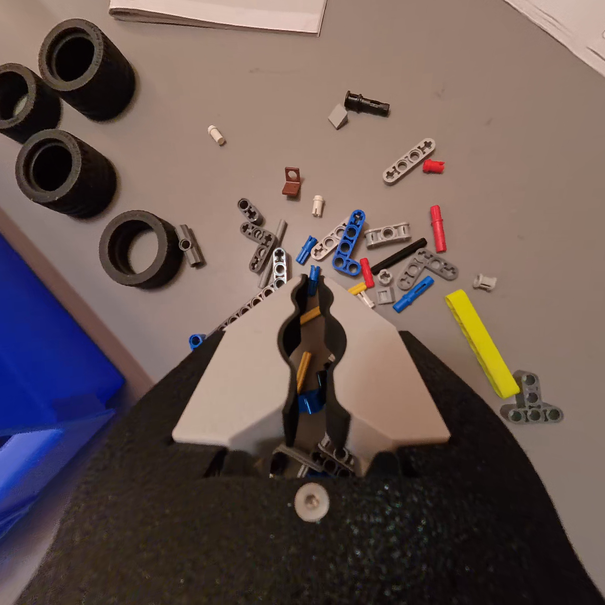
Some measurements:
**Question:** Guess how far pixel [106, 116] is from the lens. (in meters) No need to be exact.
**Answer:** Somewhere near 0.18 meters.

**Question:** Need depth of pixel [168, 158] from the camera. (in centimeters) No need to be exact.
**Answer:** I'd say 18 centimeters.

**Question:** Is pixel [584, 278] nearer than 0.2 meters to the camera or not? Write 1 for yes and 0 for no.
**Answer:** 1

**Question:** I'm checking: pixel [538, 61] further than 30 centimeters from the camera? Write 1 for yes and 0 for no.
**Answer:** 0

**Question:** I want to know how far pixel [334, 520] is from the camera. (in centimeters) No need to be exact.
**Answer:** About 5 centimeters.

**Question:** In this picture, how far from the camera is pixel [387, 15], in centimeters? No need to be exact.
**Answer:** I'd say 16 centimeters.

